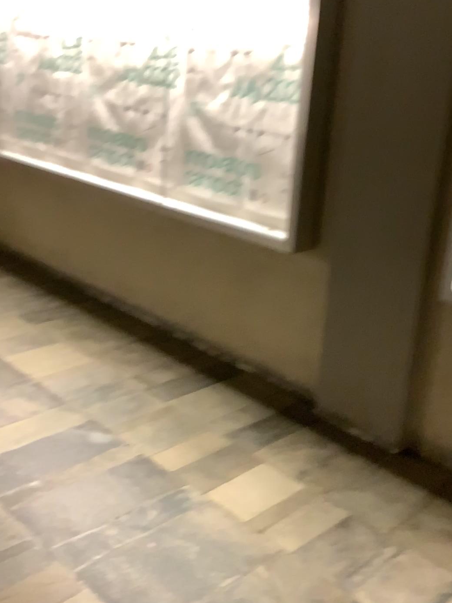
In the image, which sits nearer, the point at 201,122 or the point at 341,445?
the point at 341,445

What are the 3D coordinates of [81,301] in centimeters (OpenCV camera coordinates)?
(-93, 0, 454)

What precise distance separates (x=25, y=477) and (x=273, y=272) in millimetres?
1434

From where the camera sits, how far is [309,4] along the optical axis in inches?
111

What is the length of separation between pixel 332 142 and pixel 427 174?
0.49m

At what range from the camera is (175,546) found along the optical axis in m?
2.33

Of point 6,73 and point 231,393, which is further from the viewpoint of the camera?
point 6,73

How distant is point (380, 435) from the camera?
9.62 feet

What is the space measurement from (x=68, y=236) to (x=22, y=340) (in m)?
0.94

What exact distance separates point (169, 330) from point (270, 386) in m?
0.79

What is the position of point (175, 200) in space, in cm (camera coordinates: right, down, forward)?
(-26, -53, 370)

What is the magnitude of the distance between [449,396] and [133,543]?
133cm

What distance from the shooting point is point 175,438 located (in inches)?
118

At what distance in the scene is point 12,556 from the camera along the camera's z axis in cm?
223

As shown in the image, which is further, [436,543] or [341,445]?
[341,445]

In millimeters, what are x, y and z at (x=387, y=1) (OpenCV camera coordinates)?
(601, -1116, 2562)

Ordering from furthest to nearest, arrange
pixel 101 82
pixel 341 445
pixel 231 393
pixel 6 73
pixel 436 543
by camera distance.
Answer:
pixel 6 73
pixel 101 82
pixel 231 393
pixel 341 445
pixel 436 543

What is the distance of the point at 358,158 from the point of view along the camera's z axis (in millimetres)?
2790

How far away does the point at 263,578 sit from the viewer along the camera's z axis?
7.20 ft

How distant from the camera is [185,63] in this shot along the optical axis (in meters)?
3.46

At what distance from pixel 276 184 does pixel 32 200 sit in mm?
2235

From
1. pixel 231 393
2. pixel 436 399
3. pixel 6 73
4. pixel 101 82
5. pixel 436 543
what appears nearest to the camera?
pixel 436 543

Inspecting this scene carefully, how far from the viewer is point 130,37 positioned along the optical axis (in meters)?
3.73
